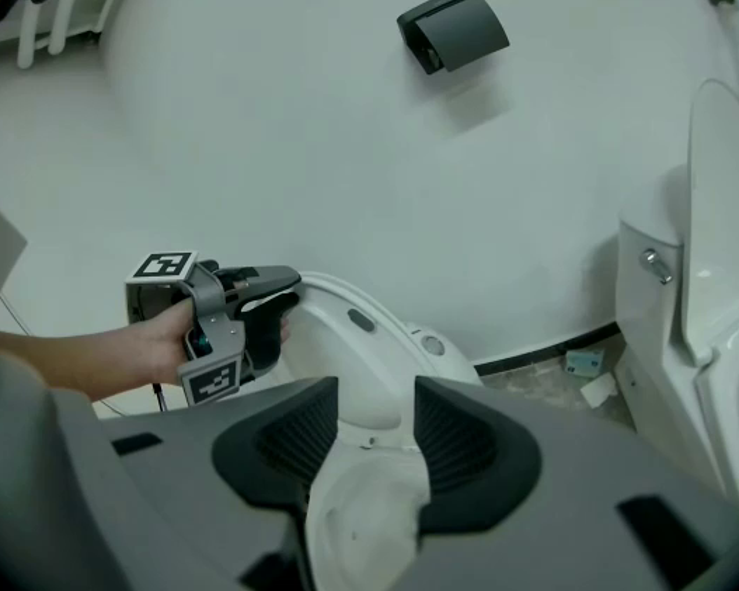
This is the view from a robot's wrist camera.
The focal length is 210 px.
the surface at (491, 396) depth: 2.7 inches.
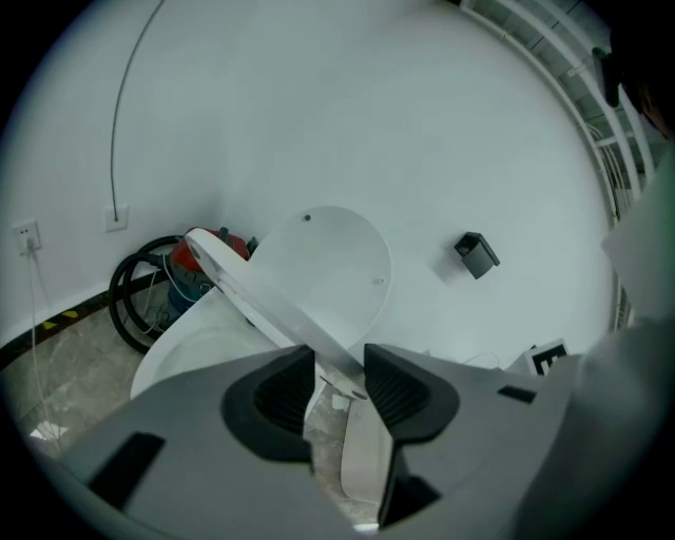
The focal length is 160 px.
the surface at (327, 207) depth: 15.2 inches.
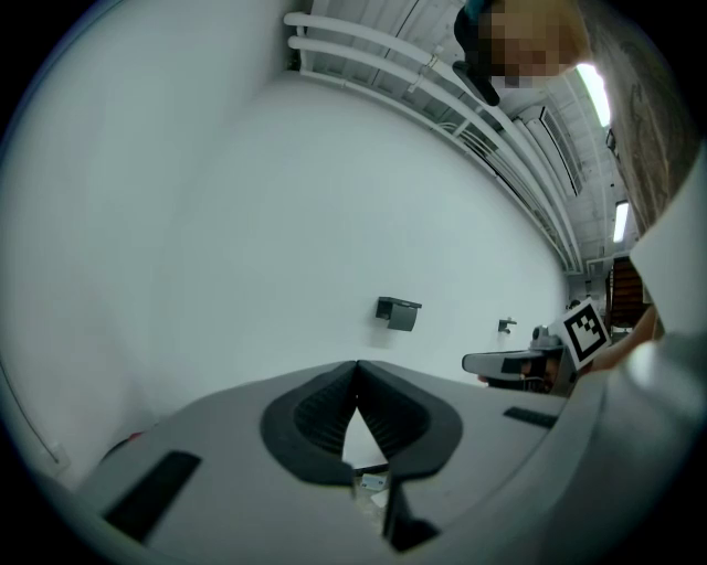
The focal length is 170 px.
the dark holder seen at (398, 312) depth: 26.4 inches.
